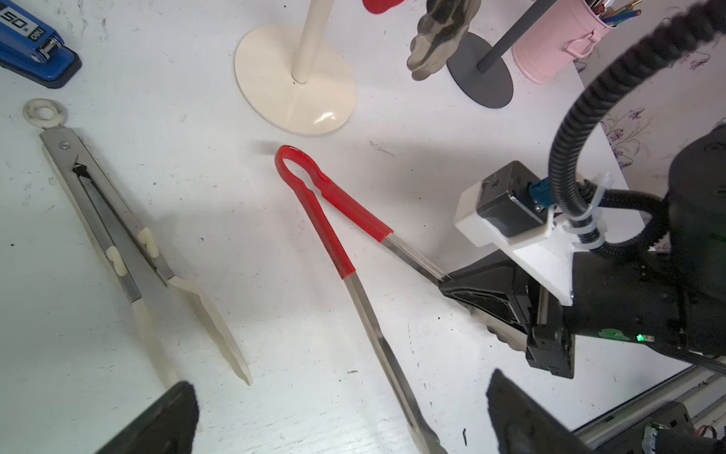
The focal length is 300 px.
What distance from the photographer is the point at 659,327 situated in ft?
0.61

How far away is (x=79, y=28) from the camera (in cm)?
25.0

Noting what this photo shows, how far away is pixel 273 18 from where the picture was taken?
1.141ft

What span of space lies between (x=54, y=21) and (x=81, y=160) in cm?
14.2

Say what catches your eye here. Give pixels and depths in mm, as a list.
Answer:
- counter [293,425]: 235 mm

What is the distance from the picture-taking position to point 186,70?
0.925ft

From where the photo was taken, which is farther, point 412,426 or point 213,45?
point 213,45

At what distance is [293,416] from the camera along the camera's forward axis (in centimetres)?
23.7

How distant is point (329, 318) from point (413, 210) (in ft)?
0.51

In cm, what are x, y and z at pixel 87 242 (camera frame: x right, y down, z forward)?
(-20.6, 1.1, 21.0)

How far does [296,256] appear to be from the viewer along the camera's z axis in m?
0.28

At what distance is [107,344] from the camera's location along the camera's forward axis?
0.20 metres

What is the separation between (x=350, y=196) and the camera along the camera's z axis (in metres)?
0.31

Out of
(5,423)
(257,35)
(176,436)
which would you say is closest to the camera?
(176,436)

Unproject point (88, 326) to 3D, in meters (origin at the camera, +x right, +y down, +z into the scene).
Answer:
(-0.192, 0.066, 0.196)

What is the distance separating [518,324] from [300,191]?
0.21 m

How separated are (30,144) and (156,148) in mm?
83

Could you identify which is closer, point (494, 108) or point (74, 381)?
point (74, 381)
